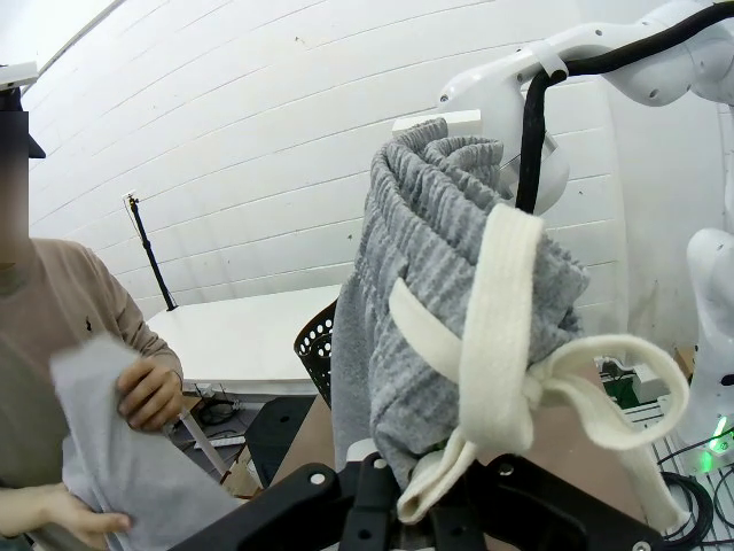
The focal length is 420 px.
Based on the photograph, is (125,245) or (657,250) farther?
(125,245)

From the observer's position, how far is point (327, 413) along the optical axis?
0.807 metres

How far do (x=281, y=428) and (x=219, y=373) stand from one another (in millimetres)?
328

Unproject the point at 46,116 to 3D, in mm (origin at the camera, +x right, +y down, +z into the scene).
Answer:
(-2115, -1083, 1989)

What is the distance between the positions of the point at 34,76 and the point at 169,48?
49.99 inches

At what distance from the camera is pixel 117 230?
2.173m

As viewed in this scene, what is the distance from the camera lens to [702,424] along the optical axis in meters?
0.545

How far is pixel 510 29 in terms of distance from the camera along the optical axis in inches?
54.08

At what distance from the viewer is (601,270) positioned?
1581 mm

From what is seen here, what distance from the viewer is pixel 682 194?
1.345m

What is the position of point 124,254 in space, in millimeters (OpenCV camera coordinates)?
(-1476, -161, 2228)

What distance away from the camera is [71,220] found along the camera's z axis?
89.03 inches

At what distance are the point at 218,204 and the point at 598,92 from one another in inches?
69.88

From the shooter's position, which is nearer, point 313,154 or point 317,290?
point 317,290

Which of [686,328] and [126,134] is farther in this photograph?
[126,134]

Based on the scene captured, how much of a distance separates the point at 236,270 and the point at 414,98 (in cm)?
119.9

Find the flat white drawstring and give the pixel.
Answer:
(505, 334)

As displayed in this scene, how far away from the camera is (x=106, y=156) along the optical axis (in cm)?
199.6
